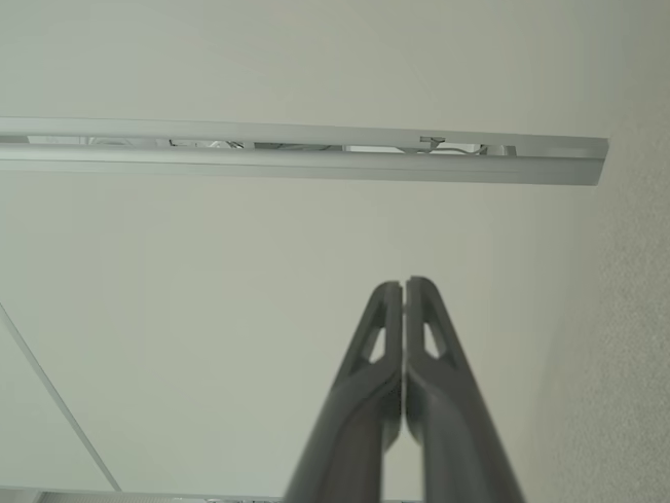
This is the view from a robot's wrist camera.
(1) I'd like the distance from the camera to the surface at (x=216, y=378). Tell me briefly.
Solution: The depth is 39 inches.
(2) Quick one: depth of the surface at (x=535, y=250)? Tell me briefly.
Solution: I'd say 29 inches.
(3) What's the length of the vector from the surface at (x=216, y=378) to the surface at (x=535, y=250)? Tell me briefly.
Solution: That's roughly 25 inches.
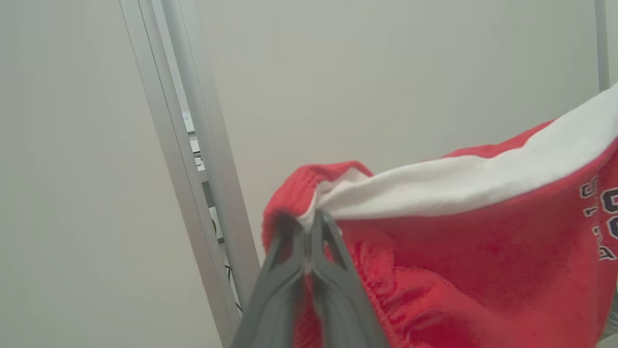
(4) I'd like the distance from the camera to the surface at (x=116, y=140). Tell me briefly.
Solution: The depth is 14 inches.
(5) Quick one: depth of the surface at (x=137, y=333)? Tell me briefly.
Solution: I'd say 14 inches.
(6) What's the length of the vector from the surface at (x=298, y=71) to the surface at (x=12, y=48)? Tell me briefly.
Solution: That's roughly 11 inches.
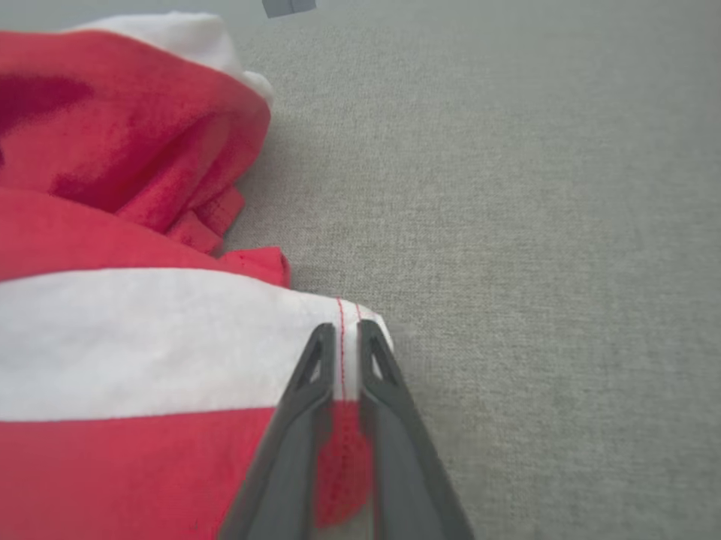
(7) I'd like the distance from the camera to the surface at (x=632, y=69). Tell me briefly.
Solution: The depth is 7 inches.
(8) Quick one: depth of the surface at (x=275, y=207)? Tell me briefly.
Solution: I'd say 6 inches.
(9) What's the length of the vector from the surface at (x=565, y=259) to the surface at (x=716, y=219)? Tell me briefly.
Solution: That's roughly 2 inches.
